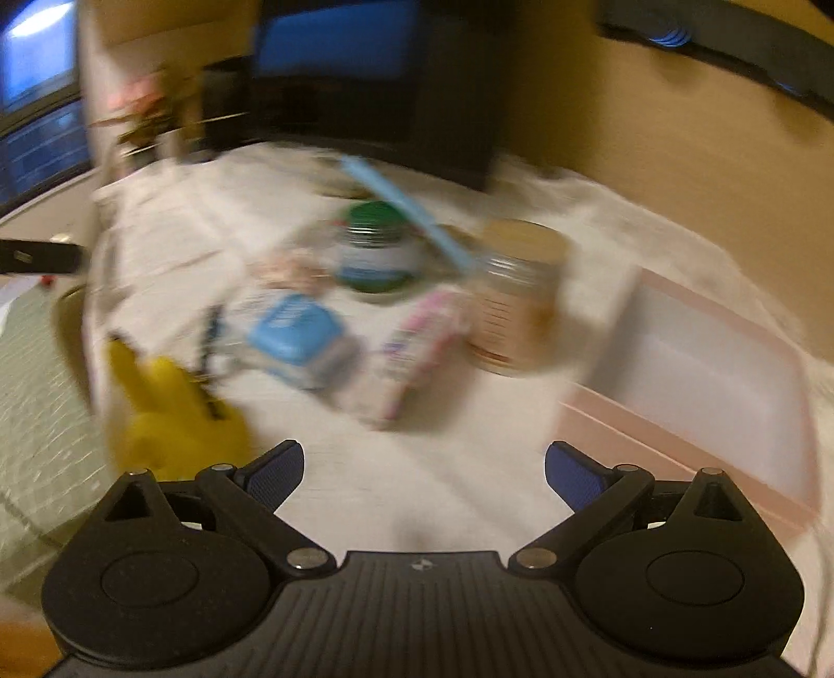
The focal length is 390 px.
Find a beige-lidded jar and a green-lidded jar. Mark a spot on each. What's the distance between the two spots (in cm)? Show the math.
Beige-lidded jar: pixel (516, 278), depth: about 25.3 cm
Green-lidded jar: pixel (380, 250), depth: about 33.0 cm
Difference across the image: about 10.8 cm
Depth difference = 33.0 - 25.3 = 7.7 cm
Total distance = sqrt(difference across the image^2 + depth difference^2) = sqrt(10.8^2 + 7.7^2) = 13.3 cm
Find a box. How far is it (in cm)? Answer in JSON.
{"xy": [687, 387], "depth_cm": 29.9}
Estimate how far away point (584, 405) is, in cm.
21.0
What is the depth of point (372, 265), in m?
0.336
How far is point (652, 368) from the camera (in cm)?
31.5
